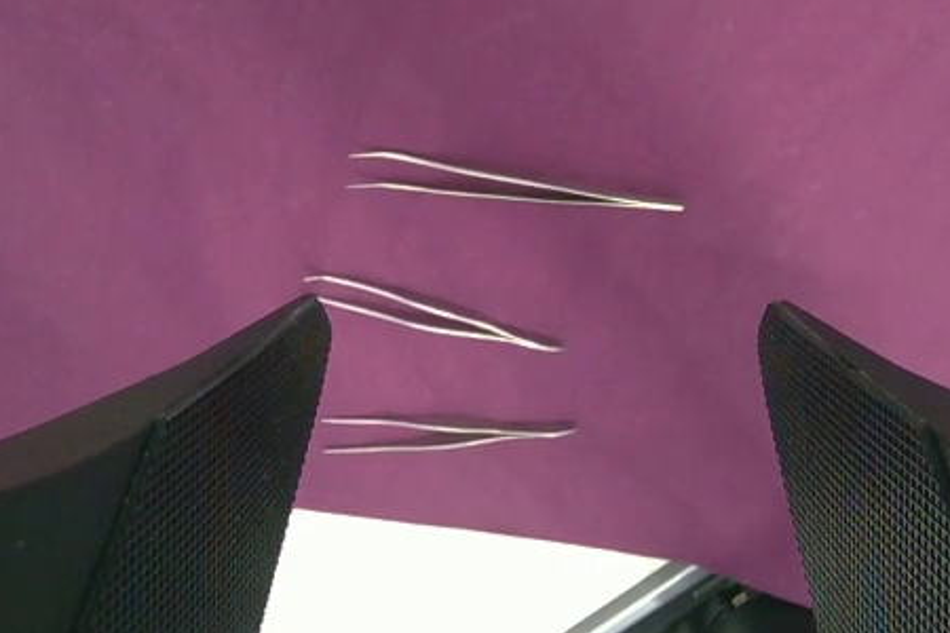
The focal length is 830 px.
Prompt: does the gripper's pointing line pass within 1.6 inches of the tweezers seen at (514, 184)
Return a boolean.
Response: False

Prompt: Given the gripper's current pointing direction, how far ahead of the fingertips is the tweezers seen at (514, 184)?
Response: Approximately 0.117 meters.

